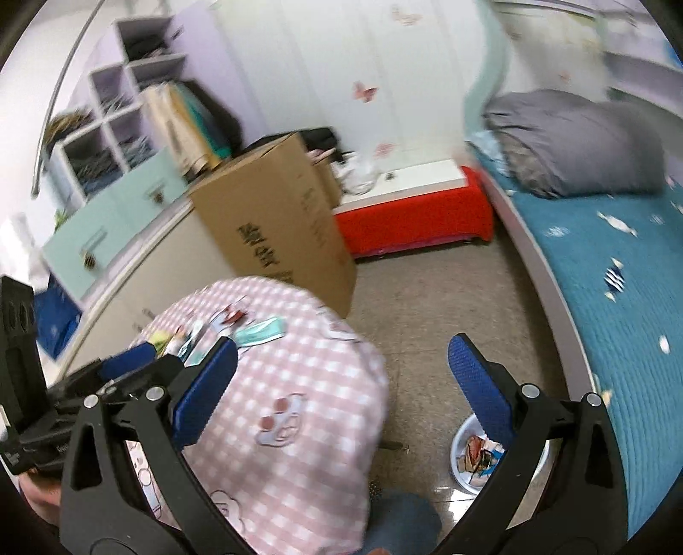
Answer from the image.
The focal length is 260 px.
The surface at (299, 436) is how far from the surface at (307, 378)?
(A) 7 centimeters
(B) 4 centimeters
(A)
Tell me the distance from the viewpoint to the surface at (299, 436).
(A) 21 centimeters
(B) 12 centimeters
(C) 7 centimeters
(A)
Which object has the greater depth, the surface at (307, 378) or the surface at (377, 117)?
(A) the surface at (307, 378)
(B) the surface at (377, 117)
(B)
